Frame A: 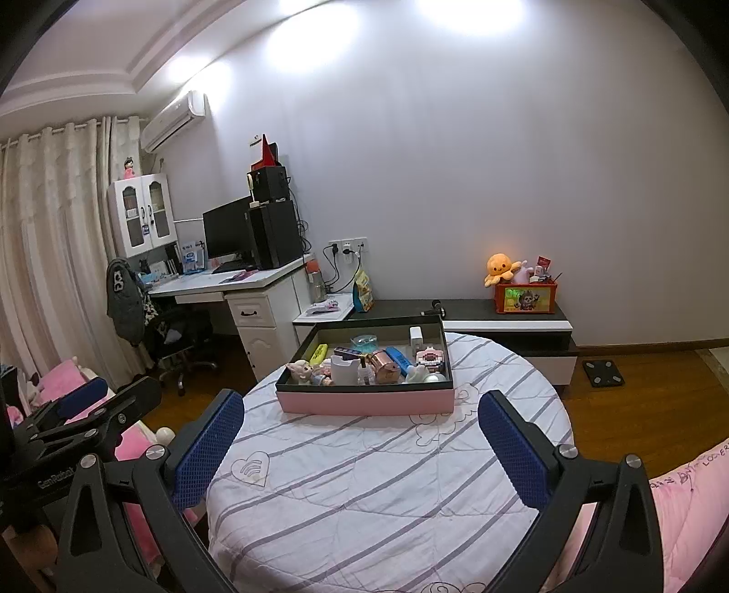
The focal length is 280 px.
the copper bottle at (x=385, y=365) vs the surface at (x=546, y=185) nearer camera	the copper bottle at (x=385, y=365)
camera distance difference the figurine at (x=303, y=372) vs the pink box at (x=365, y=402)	6.6 centimetres
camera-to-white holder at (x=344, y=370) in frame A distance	47.4 centimetres
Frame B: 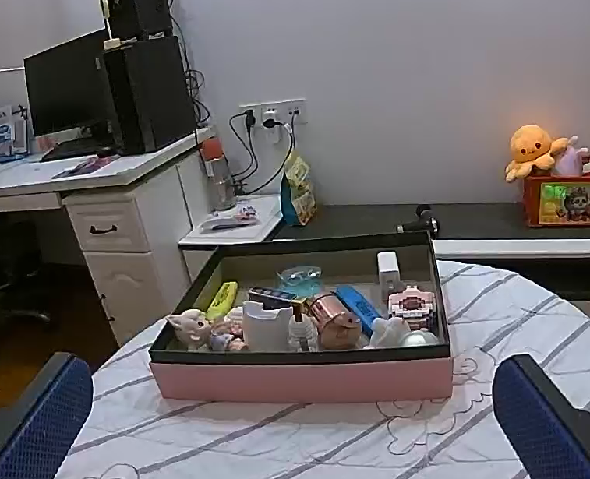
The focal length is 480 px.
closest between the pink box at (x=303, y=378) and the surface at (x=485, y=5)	the pink box at (x=303, y=378)
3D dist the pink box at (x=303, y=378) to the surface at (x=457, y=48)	131.9 centimetres
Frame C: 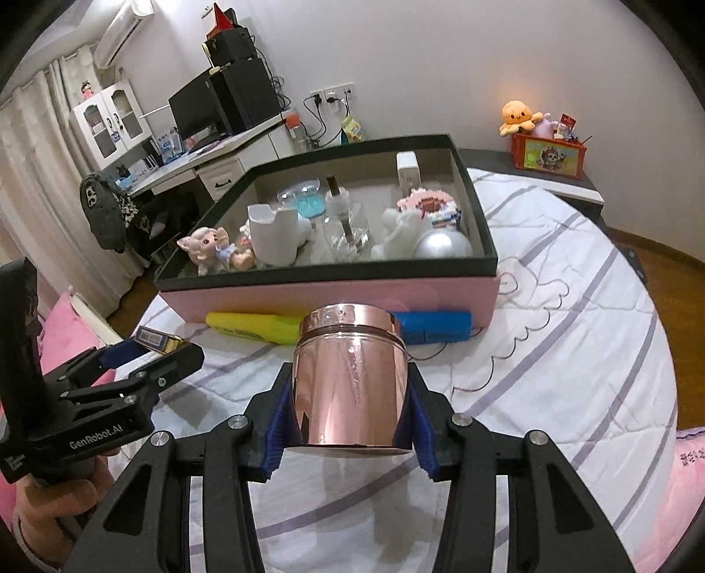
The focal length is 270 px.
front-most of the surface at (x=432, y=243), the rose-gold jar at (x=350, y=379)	the rose-gold jar at (x=350, y=379)
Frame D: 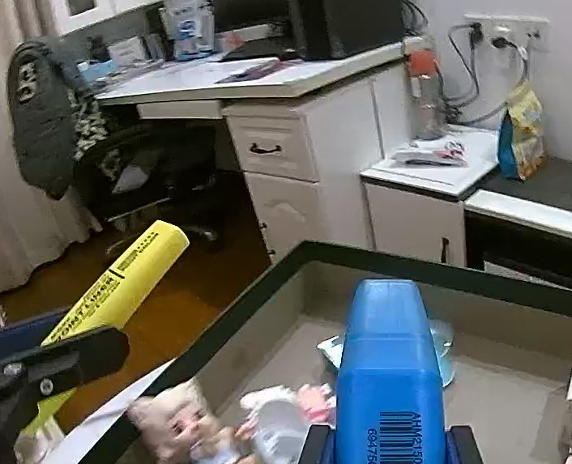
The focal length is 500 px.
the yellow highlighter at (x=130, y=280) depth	19.3 centimetres
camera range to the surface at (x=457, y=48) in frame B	138.9 centimetres
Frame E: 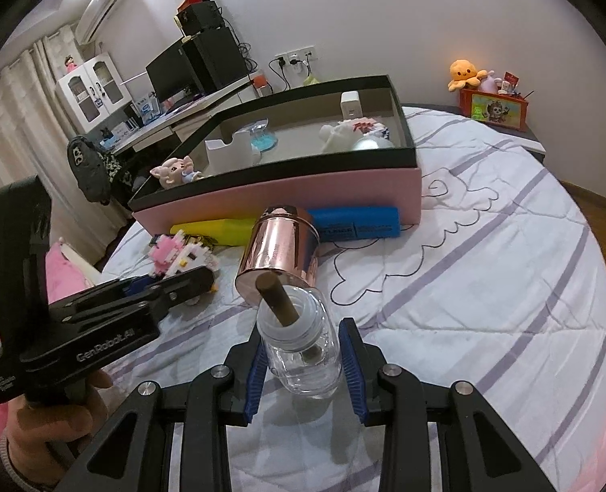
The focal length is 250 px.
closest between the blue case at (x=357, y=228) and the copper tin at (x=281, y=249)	the copper tin
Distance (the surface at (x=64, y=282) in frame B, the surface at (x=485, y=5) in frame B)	236.6 centimetres
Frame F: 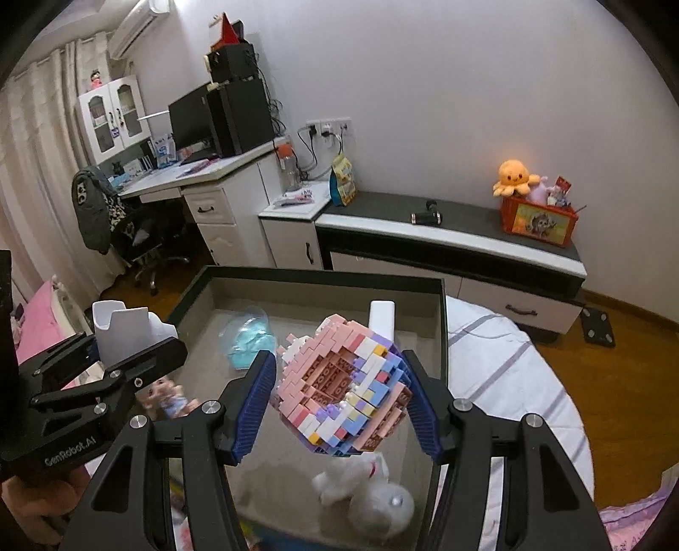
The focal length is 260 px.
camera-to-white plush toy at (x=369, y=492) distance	12.8 centimetres
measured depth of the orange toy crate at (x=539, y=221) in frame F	78.2 centimetres
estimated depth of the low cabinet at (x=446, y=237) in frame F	90.6 centimetres
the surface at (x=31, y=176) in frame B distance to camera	163.5 centimetres
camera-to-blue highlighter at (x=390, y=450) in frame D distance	9.4 centimetres
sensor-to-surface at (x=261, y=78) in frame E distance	119.7 centimetres
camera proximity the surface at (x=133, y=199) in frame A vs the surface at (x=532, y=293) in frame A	the surface at (x=532, y=293) in frame A
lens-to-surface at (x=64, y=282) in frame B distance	240.2 centimetres
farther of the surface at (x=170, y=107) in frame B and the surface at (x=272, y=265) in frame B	the surface at (x=170, y=107) in frame B
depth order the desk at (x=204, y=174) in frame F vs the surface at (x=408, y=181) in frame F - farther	the surface at (x=408, y=181) in frame F
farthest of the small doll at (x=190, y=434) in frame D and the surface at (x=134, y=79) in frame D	the surface at (x=134, y=79) in frame D
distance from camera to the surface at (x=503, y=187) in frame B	152.7 centimetres
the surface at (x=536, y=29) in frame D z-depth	112.7 centimetres
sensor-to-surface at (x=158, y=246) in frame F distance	154.1 centimetres
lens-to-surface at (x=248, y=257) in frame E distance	14.2 centimetres
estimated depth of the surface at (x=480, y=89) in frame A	106.1 centimetres
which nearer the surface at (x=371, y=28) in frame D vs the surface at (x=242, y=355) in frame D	the surface at (x=242, y=355) in frame D
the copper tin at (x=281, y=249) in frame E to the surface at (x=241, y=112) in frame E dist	32.5 centimetres
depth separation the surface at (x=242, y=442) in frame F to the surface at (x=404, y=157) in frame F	102.4 centimetres
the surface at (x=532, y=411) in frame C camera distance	12.0 centimetres
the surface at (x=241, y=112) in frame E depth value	35.8 centimetres
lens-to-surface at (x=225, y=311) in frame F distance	32.4 centimetres
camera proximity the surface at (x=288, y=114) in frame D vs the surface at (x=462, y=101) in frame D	the surface at (x=288, y=114) in frame D
